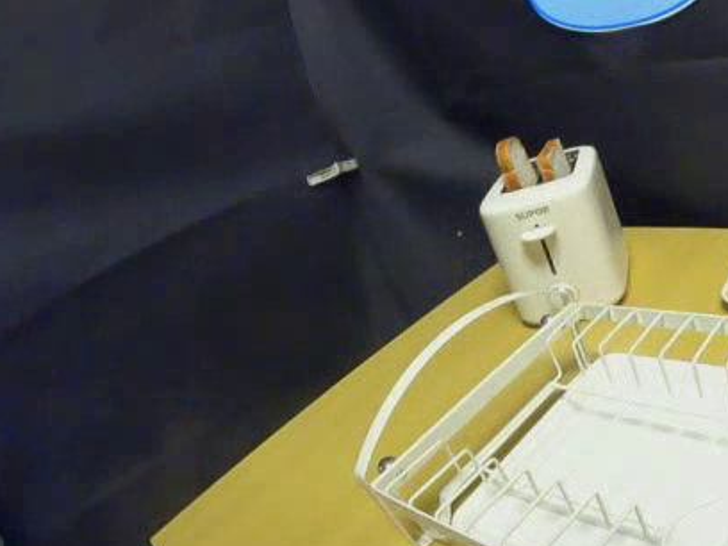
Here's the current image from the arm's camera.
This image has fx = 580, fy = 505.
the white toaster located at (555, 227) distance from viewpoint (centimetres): 52.3
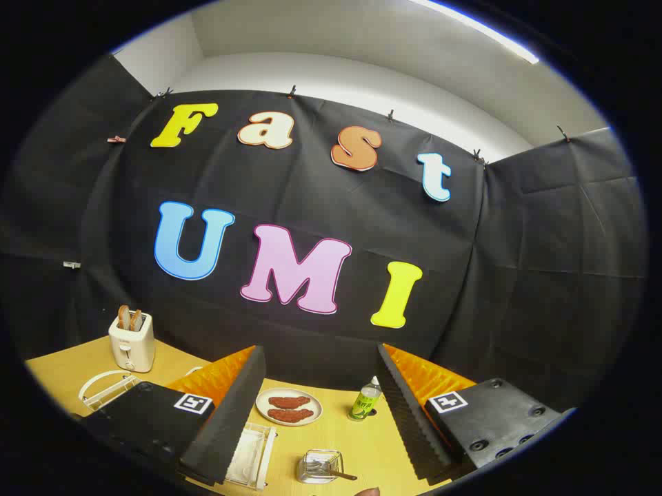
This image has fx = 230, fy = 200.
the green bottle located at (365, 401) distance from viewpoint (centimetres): 45.3
